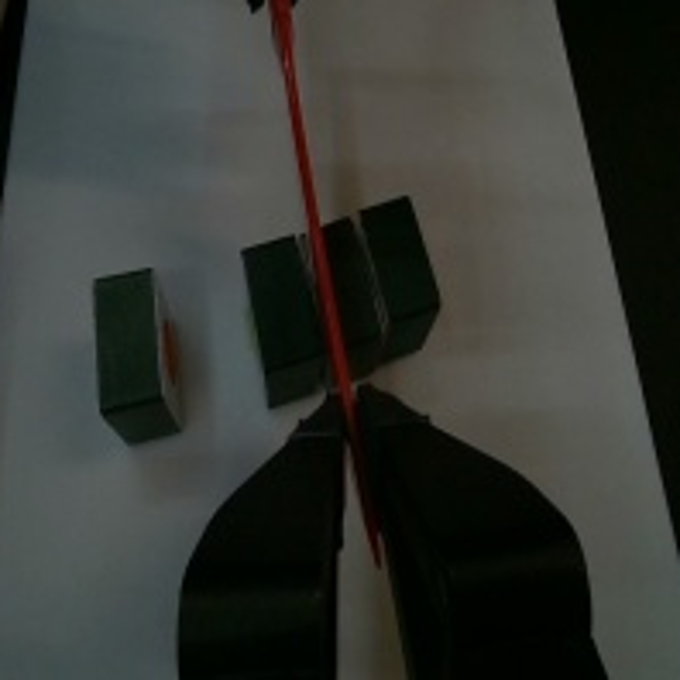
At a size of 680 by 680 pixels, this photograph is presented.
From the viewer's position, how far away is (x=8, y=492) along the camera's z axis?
0.553ft

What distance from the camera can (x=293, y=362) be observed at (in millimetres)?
157

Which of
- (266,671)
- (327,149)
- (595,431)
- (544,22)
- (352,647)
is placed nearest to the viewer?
(266,671)

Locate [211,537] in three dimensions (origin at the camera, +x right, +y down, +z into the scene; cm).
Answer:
(-1.9, 2.2, 8.0)

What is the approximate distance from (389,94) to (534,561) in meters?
0.183

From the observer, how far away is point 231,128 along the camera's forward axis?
0.701 ft

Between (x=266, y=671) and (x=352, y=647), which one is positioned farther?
(x=352, y=647)

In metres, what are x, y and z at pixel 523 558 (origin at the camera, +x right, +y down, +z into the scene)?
(0.025, 0.022, 0.072)

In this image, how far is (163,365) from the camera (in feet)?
0.500

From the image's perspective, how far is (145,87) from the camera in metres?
0.217

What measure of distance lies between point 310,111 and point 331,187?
29 millimetres

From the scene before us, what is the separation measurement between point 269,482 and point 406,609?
3.8cm

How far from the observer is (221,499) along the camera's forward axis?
0.172 metres

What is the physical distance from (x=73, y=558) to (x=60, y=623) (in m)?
0.014

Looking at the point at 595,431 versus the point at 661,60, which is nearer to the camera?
the point at 595,431

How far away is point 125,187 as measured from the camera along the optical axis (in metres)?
0.203

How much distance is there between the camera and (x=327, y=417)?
0.401 feet

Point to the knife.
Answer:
(307, 163)
